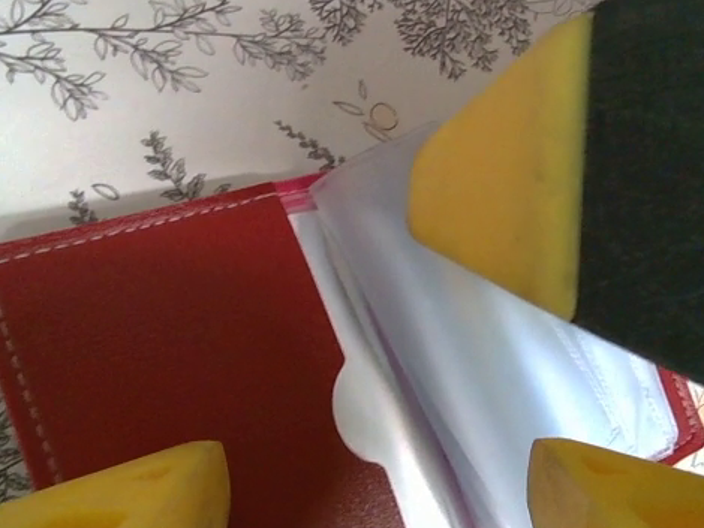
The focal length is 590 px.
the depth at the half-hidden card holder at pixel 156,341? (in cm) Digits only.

11

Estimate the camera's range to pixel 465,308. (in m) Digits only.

0.14

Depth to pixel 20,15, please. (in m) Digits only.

0.12

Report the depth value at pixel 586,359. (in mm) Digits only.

152

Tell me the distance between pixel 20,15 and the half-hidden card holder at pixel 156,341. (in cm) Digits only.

7

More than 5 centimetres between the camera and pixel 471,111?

yep

